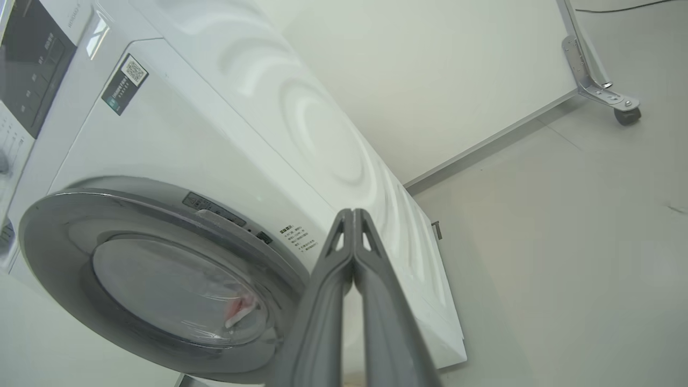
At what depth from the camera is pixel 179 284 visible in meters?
0.542

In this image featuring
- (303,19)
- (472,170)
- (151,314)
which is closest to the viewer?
(151,314)

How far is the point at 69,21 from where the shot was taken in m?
0.234

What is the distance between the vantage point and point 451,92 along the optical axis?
0.796m

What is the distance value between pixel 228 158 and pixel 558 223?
2.333ft

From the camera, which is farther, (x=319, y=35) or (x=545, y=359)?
(x=319, y=35)

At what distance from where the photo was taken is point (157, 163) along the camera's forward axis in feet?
1.015

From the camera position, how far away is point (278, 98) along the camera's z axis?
41.7cm

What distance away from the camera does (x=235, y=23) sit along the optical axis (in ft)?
1.356

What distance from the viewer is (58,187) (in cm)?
34.7

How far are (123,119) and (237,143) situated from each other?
12.3 cm

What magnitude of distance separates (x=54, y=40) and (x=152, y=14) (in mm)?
97

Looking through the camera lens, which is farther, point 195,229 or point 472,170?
point 472,170

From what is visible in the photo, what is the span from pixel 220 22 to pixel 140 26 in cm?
15.9

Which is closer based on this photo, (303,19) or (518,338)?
(518,338)

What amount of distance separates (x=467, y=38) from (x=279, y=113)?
0.619 meters

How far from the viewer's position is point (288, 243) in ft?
1.199

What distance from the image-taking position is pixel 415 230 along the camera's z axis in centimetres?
68.2

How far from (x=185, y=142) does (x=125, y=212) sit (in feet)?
0.378

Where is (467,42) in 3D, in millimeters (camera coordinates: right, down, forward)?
(335, -454, 715)

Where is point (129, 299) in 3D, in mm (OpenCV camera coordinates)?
(-416, 174, 506)

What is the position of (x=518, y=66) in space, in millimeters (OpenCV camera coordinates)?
(496, -406, 743)

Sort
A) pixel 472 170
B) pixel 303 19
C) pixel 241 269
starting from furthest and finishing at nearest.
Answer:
pixel 472 170
pixel 303 19
pixel 241 269
